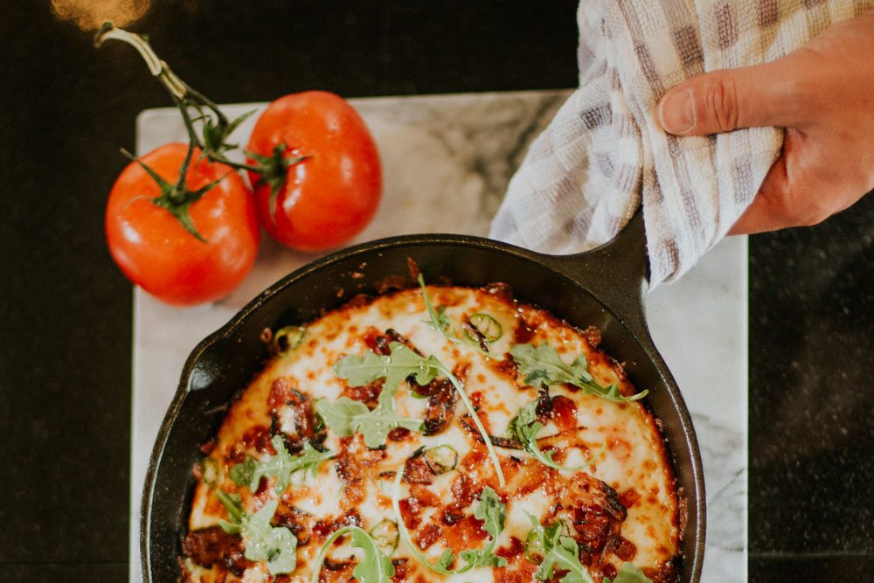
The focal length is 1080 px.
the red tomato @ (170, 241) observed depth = 45.3 centimeters
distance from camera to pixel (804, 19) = 41.4 centimeters
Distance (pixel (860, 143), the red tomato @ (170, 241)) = 28.1 centimeters
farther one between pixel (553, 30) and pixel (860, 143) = pixel (553, 30)
